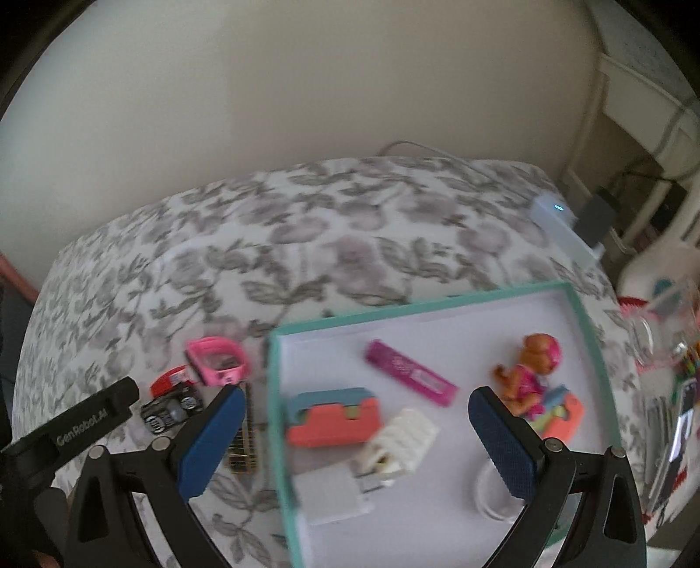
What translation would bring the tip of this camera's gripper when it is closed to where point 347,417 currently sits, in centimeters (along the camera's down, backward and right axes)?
(4.3, -5.6, -0.6)

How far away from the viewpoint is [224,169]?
397 millimetres

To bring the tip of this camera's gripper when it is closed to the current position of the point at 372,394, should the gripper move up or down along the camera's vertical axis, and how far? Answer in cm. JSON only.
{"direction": "down", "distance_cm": 2.8}

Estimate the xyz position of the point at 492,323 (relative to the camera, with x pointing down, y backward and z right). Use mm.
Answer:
(14, -228, 129)

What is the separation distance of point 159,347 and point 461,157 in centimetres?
53.5

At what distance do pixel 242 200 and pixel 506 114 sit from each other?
1.500ft

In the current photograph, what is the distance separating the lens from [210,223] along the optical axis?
1.100 feet

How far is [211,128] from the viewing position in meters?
0.329

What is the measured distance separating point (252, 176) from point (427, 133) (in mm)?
295

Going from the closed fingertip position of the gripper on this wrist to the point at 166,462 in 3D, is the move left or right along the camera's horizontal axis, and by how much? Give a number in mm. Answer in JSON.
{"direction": "left", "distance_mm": 57}

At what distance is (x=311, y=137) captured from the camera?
1.211ft

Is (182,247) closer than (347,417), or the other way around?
(347,417)

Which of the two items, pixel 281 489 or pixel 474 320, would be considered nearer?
pixel 281 489

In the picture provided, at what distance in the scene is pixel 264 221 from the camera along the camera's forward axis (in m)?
0.320

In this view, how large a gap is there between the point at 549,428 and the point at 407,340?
0.488 ft

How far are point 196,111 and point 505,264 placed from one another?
0.512 m

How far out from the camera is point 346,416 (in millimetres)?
185

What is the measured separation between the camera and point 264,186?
1.181 feet

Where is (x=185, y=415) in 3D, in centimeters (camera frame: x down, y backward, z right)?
(9.8, -19.6, -15.5)

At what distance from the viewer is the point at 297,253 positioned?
282 mm

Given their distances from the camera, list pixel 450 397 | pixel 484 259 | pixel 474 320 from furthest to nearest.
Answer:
pixel 484 259, pixel 474 320, pixel 450 397

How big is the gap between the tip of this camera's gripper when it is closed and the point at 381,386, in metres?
0.090

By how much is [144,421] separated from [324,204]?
0.322 metres

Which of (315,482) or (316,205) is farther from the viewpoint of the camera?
(316,205)

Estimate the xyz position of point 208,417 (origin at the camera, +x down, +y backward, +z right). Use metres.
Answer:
(0.038, -0.078, -0.051)

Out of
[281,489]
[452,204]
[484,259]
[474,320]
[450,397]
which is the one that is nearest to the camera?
[281,489]

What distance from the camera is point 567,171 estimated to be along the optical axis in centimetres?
36.2
